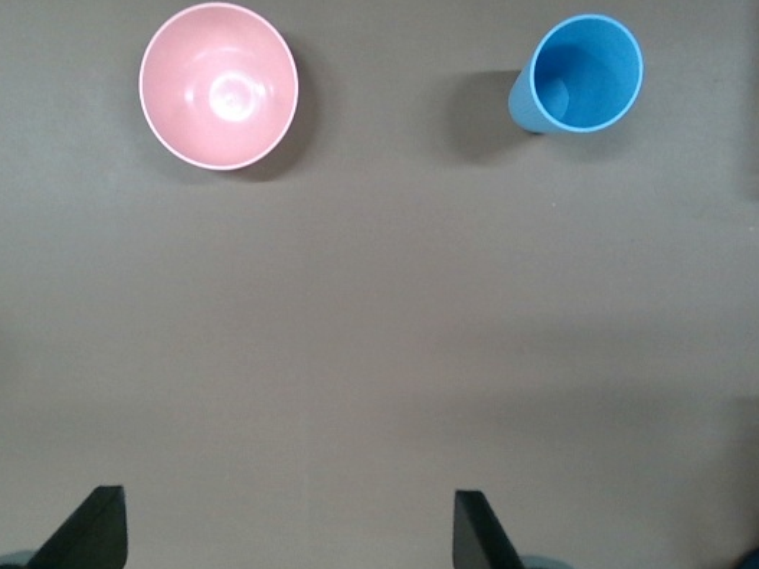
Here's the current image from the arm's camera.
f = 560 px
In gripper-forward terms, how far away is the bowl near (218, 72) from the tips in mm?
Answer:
369 millimeters
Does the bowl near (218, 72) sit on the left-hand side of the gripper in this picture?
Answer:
Yes
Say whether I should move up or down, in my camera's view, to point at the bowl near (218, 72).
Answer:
Up
